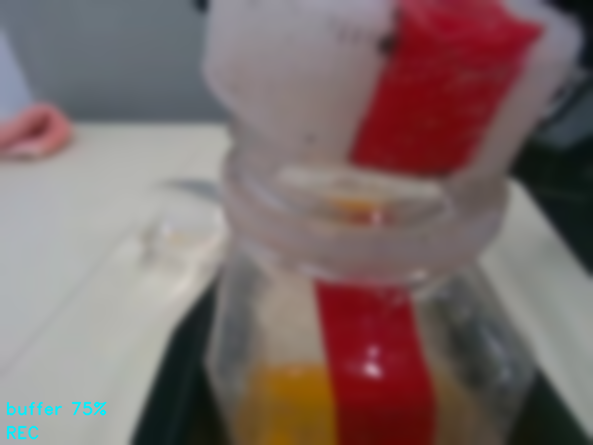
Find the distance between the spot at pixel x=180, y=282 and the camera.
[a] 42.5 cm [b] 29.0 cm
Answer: b
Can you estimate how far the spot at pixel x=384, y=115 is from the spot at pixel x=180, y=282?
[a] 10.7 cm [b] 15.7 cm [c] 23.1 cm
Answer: c
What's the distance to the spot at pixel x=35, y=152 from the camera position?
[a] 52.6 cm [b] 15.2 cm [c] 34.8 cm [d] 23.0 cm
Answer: a
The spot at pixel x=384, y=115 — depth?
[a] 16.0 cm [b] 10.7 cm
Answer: b
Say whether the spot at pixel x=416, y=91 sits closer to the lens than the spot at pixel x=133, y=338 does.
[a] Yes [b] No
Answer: a
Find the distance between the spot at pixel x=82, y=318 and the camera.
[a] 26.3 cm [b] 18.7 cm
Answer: a
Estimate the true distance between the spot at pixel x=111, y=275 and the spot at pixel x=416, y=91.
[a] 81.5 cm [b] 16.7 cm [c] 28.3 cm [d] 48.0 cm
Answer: c
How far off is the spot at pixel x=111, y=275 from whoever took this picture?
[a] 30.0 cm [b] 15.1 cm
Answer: a
